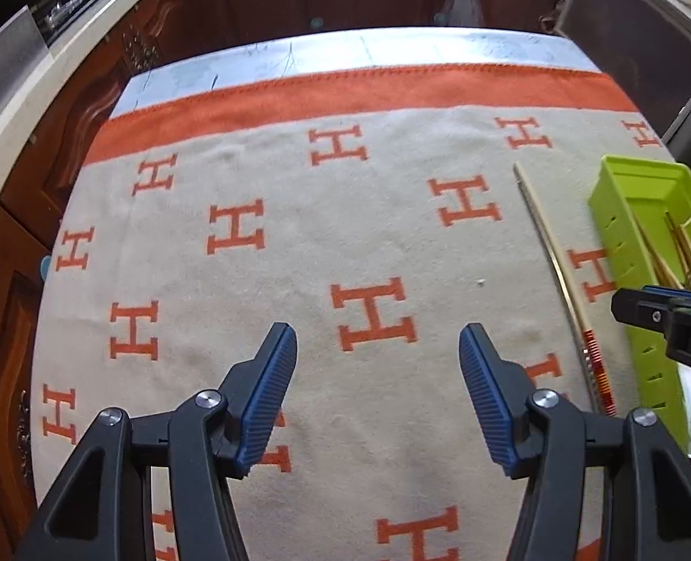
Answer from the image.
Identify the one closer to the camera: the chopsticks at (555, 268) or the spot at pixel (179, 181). The chopsticks at (555, 268) is in front.
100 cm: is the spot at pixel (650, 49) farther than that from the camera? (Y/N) N
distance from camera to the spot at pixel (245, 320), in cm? The depth is 22.7 cm.
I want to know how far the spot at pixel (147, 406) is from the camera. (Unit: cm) Estimated at 20.5 cm.
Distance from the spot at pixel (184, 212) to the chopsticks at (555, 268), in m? My estimate is 0.288 m.
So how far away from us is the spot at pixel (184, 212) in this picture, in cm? Somewhere near 26.6 cm.
